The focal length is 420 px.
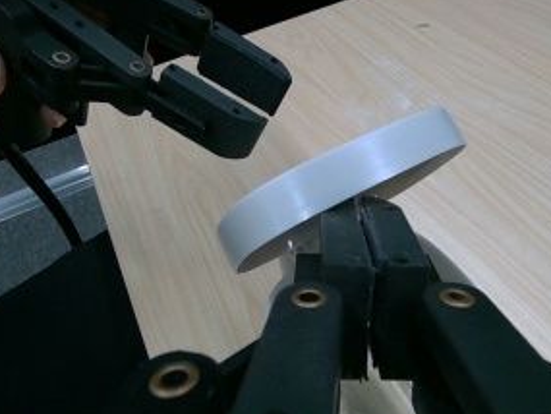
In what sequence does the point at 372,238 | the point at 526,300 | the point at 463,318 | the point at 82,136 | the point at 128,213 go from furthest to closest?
1. the point at 82,136
2. the point at 128,213
3. the point at 526,300
4. the point at 372,238
5. the point at 463,318

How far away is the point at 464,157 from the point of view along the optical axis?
1.054 feet

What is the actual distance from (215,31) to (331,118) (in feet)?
0.701

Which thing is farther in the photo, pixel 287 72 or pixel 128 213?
pixel 128 213

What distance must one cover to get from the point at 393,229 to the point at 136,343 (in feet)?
1.033

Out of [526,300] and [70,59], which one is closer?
[70,59]

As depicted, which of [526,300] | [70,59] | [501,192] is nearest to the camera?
[70,59]

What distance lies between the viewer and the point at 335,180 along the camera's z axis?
98mm

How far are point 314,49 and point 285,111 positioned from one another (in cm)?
10.9

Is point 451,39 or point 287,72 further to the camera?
point 451,39

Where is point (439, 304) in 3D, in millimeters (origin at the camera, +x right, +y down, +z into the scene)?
(27, 16, 66)

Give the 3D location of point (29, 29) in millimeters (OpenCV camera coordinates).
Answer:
(-76, -56, 139)

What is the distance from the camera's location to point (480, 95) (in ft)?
1.208

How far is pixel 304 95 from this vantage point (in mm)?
401

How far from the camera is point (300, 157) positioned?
0.347 metres

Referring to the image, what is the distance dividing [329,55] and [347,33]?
0.048 metres

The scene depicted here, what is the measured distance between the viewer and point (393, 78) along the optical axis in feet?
1.316

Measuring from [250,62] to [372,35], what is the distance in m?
0.332

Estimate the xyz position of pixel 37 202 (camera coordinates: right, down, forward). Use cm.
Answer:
(-68.5, -1.5, 129.4)

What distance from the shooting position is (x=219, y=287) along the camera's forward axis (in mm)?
281

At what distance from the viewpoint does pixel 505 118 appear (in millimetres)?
344

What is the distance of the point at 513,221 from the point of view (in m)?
0.277

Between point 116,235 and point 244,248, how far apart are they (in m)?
0.236
